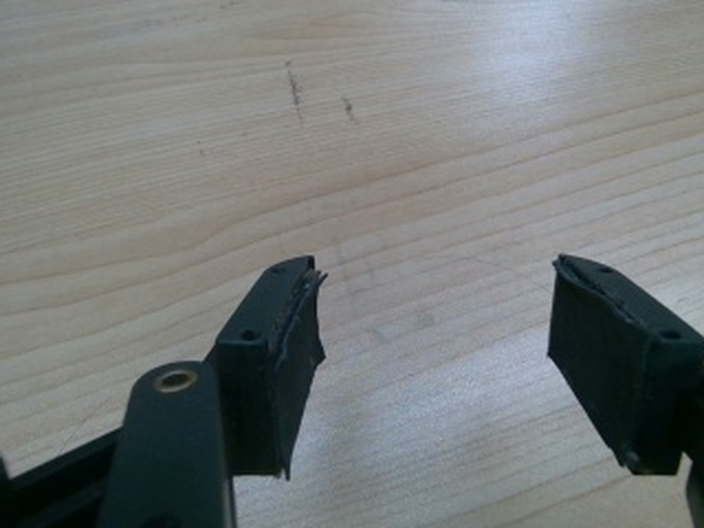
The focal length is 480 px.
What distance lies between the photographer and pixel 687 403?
6.8 cm

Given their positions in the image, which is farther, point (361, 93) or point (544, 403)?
point (361, 93)

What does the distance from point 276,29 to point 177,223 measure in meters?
0.116

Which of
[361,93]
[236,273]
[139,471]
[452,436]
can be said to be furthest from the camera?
[361,93]

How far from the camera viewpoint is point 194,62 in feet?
0.745

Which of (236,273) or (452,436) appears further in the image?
(236,273)

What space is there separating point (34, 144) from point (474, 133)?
18.3 centimetres

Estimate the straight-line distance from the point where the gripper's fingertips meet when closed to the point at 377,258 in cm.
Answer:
5.6

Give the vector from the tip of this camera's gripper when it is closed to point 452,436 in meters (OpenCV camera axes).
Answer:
(0.011, 0.042, 0.023)

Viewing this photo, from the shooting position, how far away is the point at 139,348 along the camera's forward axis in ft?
0.517

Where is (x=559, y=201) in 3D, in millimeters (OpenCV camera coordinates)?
(78, -24, 174)

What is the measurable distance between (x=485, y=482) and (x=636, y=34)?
0.710 feet

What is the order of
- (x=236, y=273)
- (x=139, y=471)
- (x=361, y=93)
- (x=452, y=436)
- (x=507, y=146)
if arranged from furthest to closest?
(x=361, y=93)
(x=507, y=146)
(x=236, y=273)
(x=452, y=436)
(x=139, y=471)

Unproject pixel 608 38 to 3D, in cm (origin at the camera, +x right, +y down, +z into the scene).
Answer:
(12.2, -10.7, 21.7)

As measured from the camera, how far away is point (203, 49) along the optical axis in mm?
232

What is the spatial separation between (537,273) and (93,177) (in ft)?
0.570

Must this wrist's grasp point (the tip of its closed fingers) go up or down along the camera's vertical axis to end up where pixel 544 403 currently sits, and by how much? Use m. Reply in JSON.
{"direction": "down", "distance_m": 0.034}

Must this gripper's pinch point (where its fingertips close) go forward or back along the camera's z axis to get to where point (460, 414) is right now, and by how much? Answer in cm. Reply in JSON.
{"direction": "forward", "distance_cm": 2.6}

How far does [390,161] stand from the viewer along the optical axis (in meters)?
0.189

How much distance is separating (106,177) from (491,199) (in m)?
0.151

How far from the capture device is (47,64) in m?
0.233

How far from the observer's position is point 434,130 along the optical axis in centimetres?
19.5

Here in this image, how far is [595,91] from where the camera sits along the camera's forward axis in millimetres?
201

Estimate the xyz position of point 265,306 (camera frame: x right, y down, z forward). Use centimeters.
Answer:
(-1.5, 0.7, 8.2)

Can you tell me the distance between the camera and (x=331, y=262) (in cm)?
16.8

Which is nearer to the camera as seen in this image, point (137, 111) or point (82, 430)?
point (82, 430)

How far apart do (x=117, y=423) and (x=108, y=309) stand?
0.040 m
